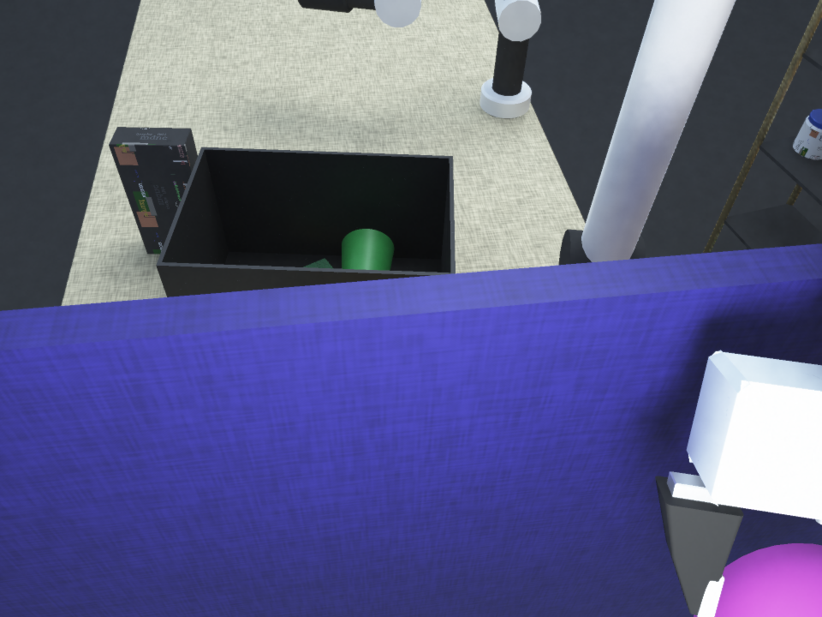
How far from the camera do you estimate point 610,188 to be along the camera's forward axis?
24.39 inches

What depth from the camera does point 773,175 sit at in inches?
103.38

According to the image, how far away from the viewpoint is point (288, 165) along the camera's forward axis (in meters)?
0.843

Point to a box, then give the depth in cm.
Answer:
(153,176), 85.2 cm

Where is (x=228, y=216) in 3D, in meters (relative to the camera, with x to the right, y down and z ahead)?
(-0.237, -0.119, 0.906)

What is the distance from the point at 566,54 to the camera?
10.479ft

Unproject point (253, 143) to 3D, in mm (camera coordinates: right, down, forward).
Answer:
(-253, -265, 1125)

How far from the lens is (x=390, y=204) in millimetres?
884

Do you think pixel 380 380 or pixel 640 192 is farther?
pixel 640 192

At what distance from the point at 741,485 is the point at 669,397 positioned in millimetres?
102

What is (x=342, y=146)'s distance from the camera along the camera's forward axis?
112.5 centimetres

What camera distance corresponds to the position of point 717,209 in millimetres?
2485

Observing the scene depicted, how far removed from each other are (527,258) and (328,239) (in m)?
0.274

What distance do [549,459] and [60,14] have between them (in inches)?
147.39

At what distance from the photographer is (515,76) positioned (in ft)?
3.760

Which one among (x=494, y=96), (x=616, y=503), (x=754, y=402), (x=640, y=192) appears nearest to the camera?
(x=754, y=402)

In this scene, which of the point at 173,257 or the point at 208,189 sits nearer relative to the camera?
the point at 173,257

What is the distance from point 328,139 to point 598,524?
0.841 metres
